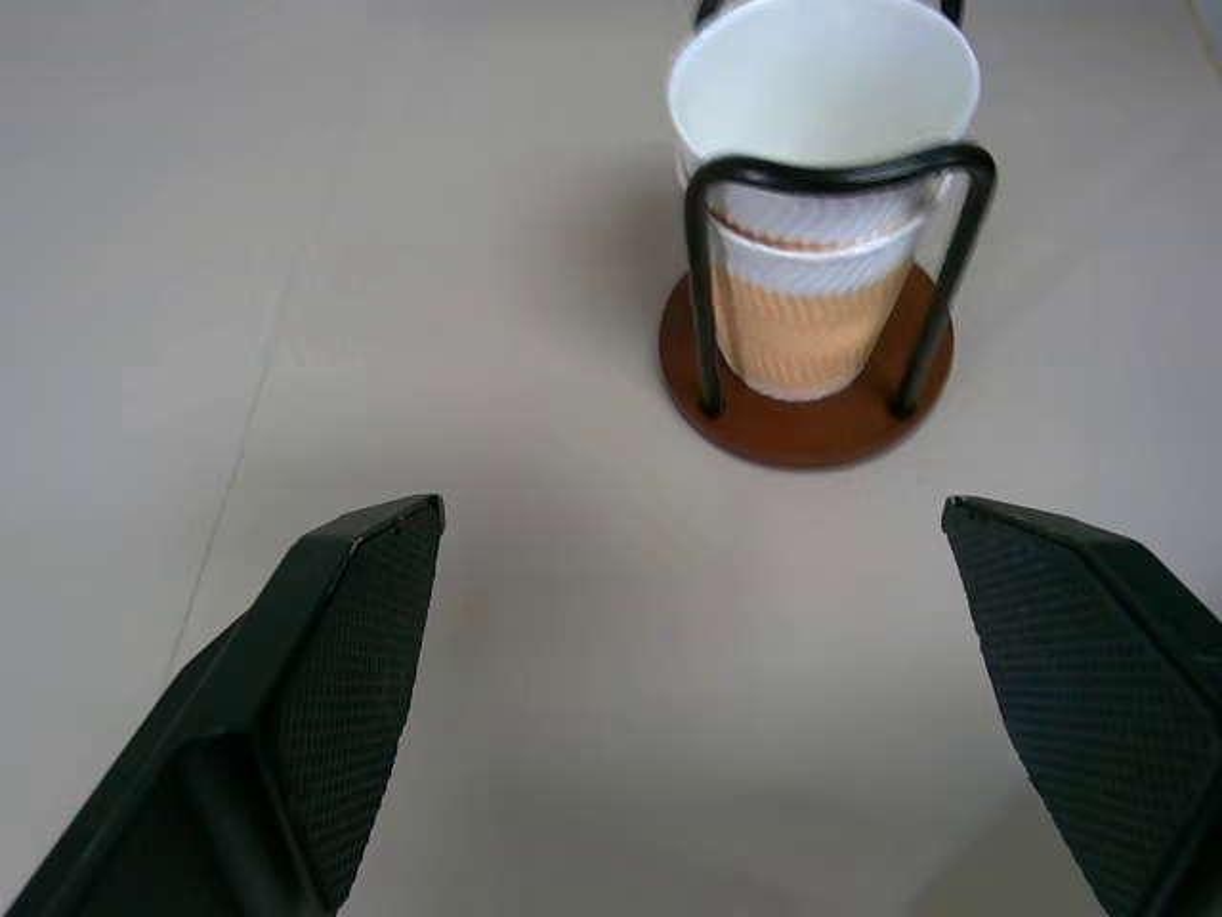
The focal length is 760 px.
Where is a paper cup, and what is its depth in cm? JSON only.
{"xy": [804, 316], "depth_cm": 21.0}
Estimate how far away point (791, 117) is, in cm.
21.7
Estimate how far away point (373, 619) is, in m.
0.077
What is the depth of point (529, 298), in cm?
30.6
